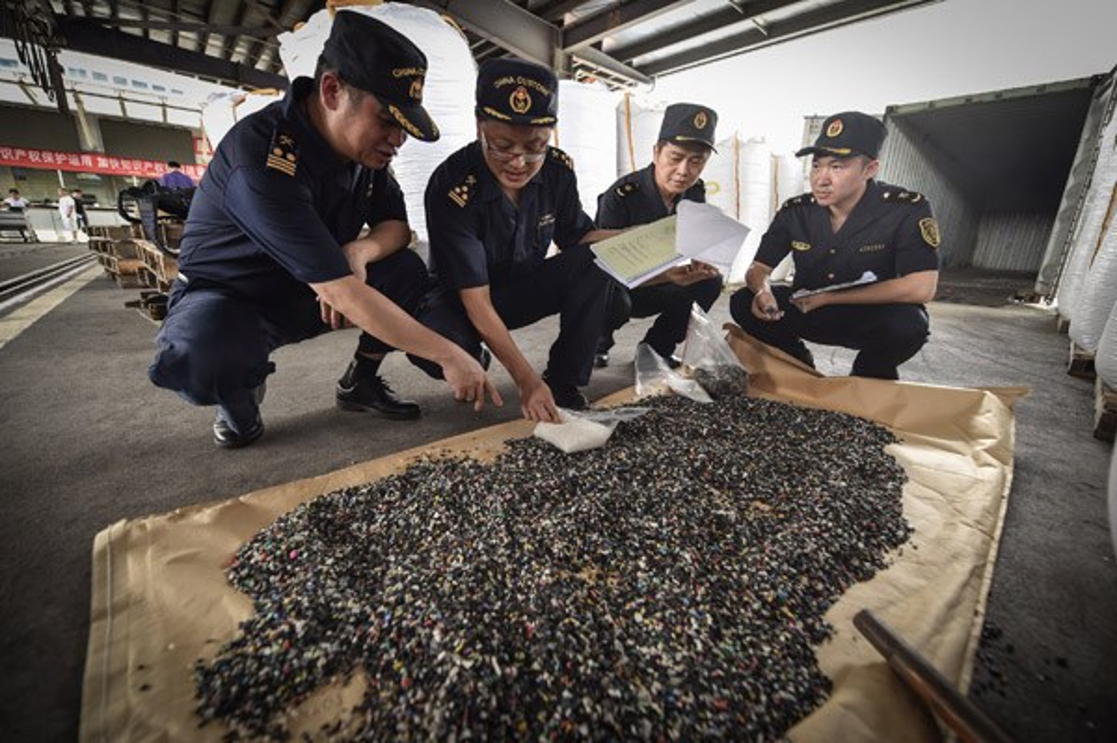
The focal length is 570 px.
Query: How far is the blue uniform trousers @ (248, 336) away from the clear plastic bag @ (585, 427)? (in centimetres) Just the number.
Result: 77.1
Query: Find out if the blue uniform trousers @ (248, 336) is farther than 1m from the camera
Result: Yes.
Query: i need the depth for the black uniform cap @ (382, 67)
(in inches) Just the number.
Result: 41.3
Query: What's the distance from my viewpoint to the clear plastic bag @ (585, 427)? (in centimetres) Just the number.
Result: 122.6
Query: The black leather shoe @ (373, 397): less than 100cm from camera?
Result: No.
